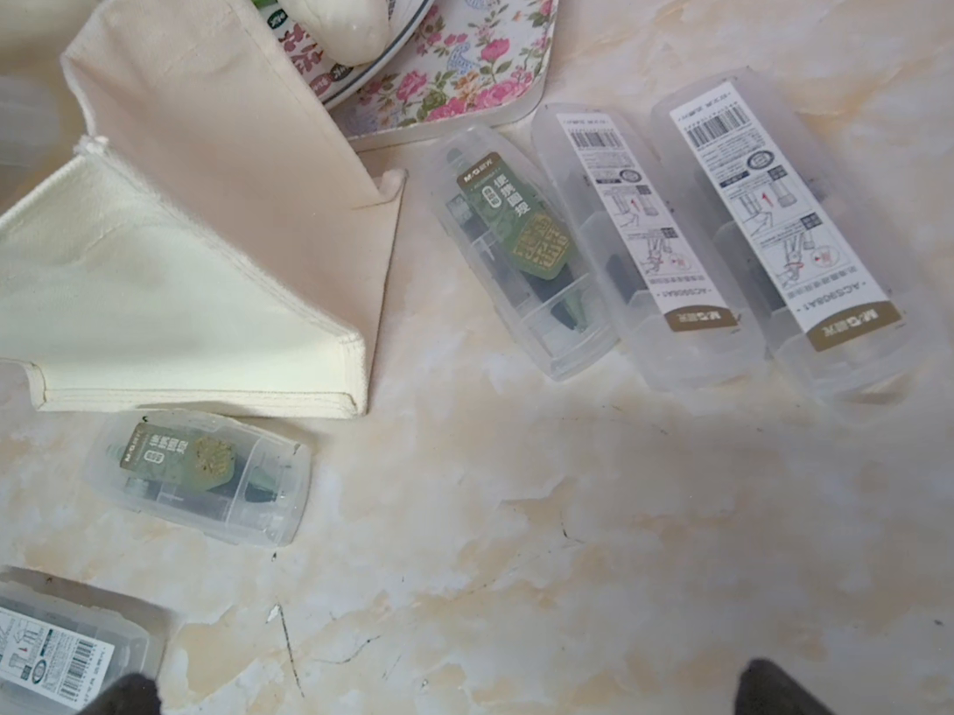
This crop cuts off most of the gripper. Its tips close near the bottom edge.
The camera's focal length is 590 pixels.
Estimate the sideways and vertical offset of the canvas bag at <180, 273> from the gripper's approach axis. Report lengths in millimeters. You'd move 96 mm to the left and 23 mm up.
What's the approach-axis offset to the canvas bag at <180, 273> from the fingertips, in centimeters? Approx. 13.7 cm.
